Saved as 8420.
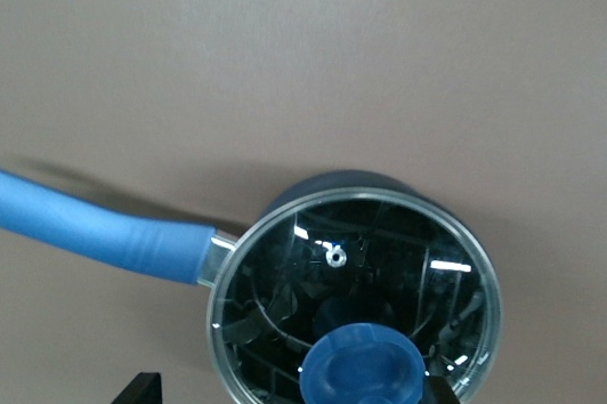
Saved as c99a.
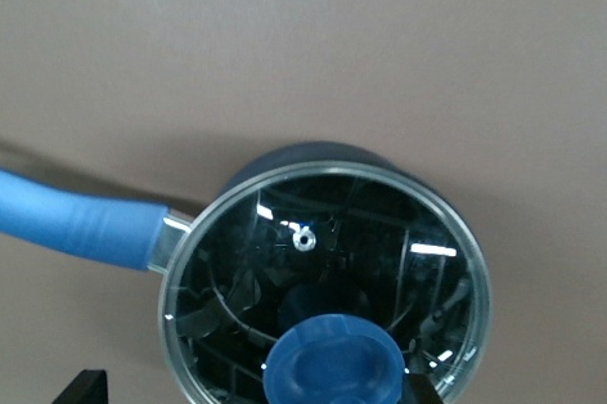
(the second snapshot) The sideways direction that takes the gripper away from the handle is right.
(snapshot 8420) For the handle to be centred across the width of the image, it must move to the right.
